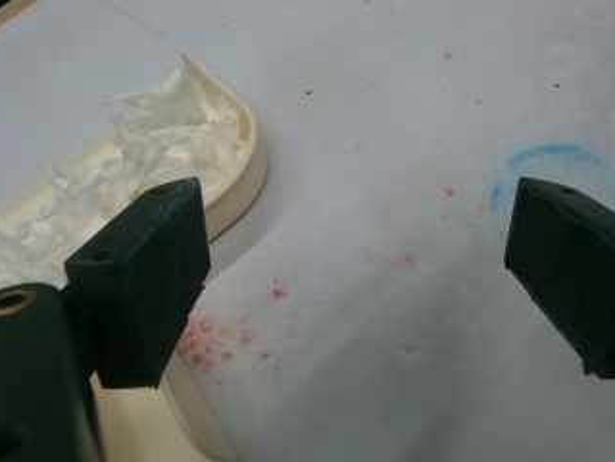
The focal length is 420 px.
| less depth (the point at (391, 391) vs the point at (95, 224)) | point at (391, 391) |
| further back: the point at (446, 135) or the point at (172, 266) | point at (446, 135) |
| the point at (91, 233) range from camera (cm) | 15.3 |
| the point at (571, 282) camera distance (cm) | 7.7 |
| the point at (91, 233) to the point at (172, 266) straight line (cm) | 8.1 |
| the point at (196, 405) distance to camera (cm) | 13.2 |
